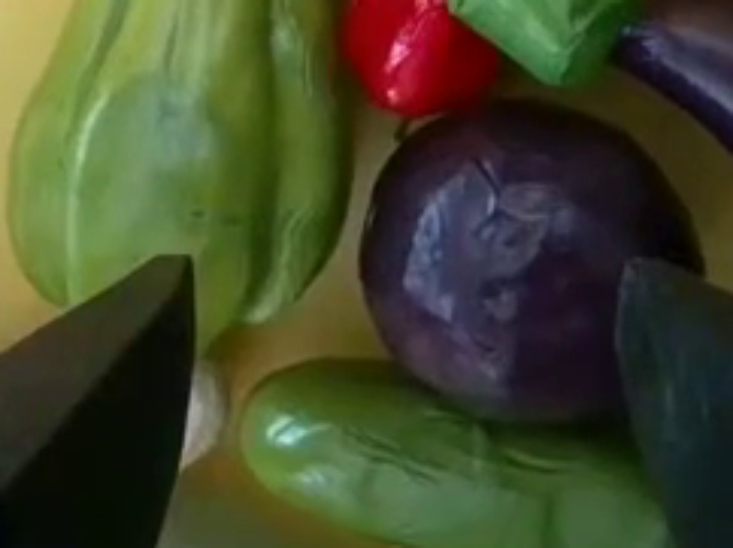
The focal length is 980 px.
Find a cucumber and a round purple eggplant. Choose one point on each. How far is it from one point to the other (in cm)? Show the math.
Cucumber: at (510, 501), depth ≈ 19.9 cm
Round purple eggplant: at (525, 198), depth ≈ 17.4 cm
Difference across the image ≈ 6.4 cm
Depth difference = 19.9 - 17.4 = 2.5 cm
Distance = √(difference across the image² + depth difference²) = √(6.4² + 2.5²) = 6.9 cm
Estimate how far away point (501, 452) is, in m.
0.201
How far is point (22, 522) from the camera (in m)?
0.063
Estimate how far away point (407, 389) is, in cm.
21.2
